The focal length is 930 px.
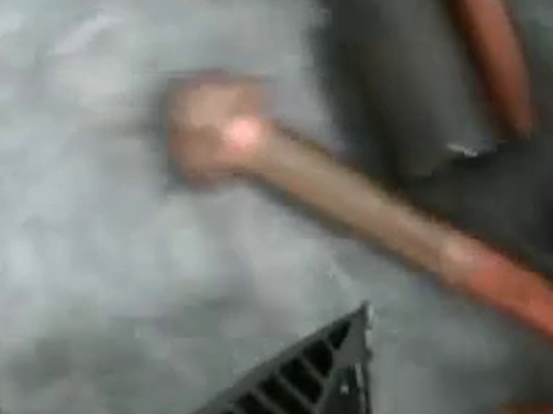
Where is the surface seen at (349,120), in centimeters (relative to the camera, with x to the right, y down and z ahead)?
(1.1, -1.4, 14.5)

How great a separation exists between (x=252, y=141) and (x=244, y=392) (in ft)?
0.129

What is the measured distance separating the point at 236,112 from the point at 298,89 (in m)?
0.015

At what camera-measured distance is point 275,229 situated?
0.143 meters

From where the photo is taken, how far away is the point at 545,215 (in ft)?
0.461

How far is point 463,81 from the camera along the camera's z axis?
13.3 cm

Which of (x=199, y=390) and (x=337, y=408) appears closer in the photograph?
(x=337, y=408)

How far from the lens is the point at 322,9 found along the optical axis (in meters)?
0.148

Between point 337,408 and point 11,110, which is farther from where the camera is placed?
point 11,110

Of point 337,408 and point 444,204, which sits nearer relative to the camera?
point 337,408

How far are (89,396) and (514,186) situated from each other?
0.233 feet

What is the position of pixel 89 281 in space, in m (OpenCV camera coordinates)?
(-0.027, 0.011, 0.143)

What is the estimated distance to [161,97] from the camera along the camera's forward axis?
0.483ft

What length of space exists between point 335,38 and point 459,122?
0.090 feet

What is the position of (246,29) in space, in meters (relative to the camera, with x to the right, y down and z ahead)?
(-0.005, -0.028, 0.148)

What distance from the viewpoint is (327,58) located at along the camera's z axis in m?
0.146

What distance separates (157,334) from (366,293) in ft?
0.103

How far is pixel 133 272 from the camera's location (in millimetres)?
143

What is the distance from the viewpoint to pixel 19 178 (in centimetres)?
14.7

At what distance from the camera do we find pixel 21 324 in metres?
0.143
